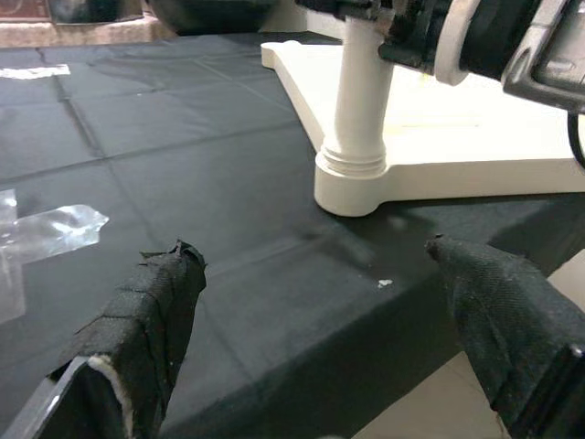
Compare the depth of the round socket at <353, 178> and the point at <111, 155>; which is closer to the camera?
In the comparison between the round socket at <353, 178> and the point at <111, 155>, the closer to the camera is the round socket at <353, 178>.
What's the camera depth reading for the point at <54, 356>? [millimetres]
Relative to the camera, the point at <54, 356> sits at a depth of 188 millimetres.
100 millimetres: is the point at <404, 251> farther than that from the camera?
Yes
How far off is the round socket at <353, 178> from the point at <54, 356>? [millimetres]
The estimated distance from the round socket at <353, 178> to the point at <54, 356> is 208 millimetres.
